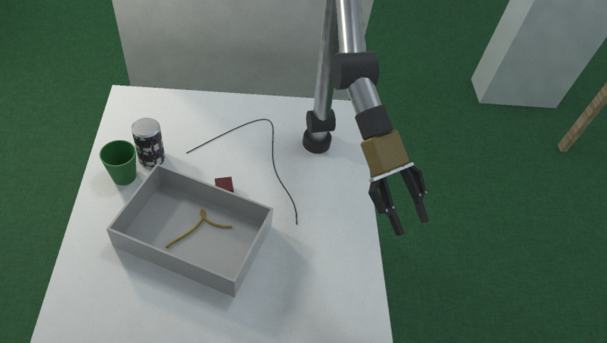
Prompt: From the camera's point of view, is the spot at pixel 144,246 more than 530 millimeters away? Answer yes or no.
Response: yes

Prompt: Of the spot at pixel 169,104 and the spot at pixel 156,264, which has the smaller depth? Tell me briefly.
Response: The spot at pixel 156,264, by the look of it.

Prompt: Along the viewing direction, how far away is the spot at pixel 180,131 in mm? Tell me briefly.
Response: The camera is 1333 millimeters from the spot at pixel 180,131.

Prompt: What distance is the cup near 119,156 from the camera at in mm? Tell me briefly.
Response: That's 1209 millimeters.

Prompt: Any idea how far the spot at pixel 86,281 is from the spot at pixel 203,201 in mm? Tell me briefly.
Response: Roughly 312 millimeters.

